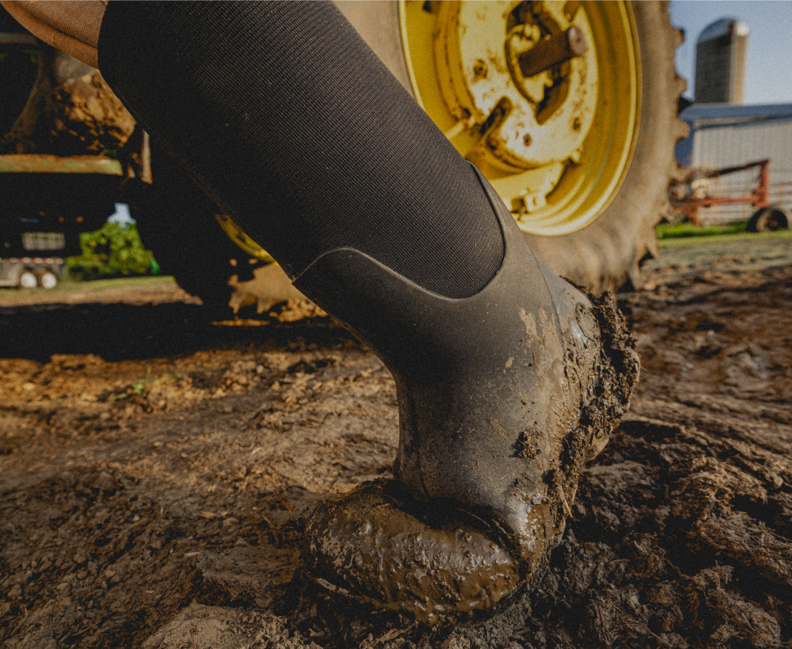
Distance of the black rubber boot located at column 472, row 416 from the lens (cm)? Close to 35.1 centimetres.
